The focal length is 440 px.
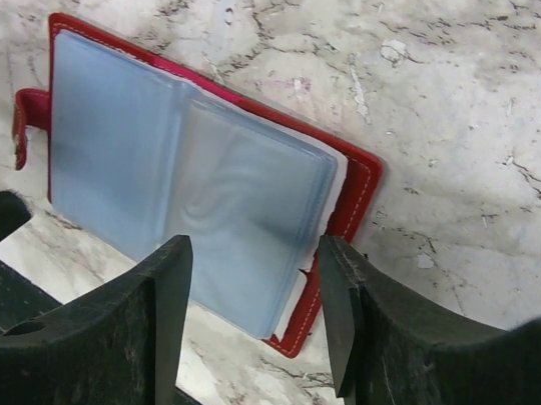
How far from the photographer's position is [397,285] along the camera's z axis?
9.9cm

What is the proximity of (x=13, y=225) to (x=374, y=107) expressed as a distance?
0.134 m

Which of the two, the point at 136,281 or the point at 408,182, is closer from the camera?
the point at 136,281

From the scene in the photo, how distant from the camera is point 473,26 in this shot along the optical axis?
0.398ft

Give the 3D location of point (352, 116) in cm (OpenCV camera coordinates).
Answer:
(2.8, -3.0, 14.8)

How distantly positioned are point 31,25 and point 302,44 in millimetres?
140

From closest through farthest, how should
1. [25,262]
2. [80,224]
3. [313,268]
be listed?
[313,268] < [80,224] < [25,262]

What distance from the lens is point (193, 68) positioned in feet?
0.559

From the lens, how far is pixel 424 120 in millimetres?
137

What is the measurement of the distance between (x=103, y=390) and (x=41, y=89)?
191mm

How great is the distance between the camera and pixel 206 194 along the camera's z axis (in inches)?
7.07

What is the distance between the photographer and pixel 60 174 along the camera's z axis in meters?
0.218

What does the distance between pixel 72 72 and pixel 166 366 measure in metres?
0.141

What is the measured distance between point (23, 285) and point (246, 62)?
24.1 cm

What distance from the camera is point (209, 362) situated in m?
0.234

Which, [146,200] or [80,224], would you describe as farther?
[80,224]

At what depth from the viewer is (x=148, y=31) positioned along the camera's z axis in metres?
0.174

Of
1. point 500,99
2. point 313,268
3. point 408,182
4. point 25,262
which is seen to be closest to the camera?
point 500,99

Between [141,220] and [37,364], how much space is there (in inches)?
6.12

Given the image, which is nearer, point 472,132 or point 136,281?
point 136,281

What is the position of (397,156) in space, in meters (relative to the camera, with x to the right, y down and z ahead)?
(0.043, -0.016, 0.146)

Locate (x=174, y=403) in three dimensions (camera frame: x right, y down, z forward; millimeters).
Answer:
(-58, 121, 265)

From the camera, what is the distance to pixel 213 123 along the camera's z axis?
0.167 m
